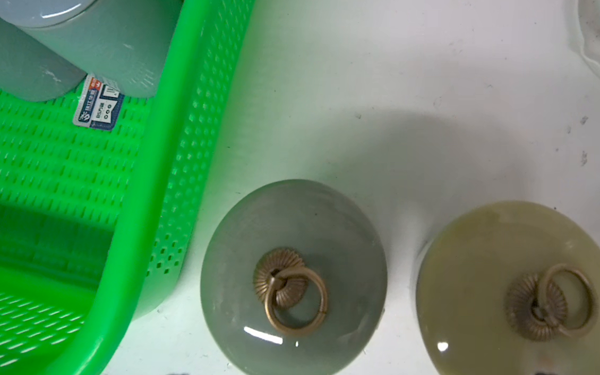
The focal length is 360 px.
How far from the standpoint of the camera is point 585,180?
0.203 metres

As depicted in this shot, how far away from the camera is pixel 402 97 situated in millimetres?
243

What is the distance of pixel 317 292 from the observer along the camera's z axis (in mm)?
138

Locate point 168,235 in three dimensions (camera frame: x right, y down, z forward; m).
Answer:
(-0.071, 0.025, 0.213)

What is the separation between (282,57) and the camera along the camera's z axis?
0.888 feet

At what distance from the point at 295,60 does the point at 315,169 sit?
7.9 cm

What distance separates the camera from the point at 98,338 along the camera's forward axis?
15.2cm

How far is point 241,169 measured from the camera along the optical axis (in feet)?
0.852

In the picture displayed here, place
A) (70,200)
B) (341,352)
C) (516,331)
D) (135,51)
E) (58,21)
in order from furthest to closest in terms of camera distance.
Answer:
(70,200), (135,51), (58,21), (341,352), (516,331)

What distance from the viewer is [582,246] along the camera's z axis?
0.120 m

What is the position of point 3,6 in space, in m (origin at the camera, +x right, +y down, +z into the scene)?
(-0.147, -0.086, 0.210)

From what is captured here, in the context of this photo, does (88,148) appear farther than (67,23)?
Yes

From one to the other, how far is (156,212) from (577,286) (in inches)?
6.57

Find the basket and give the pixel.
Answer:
(189, 150)

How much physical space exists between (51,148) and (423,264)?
28.5 centimetres

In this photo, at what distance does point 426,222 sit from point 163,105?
6.30 inches

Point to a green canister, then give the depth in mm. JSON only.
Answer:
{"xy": [294, 283], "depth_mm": 139}

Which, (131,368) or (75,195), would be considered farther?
(75,195)

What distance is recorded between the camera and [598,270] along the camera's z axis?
0.382ft
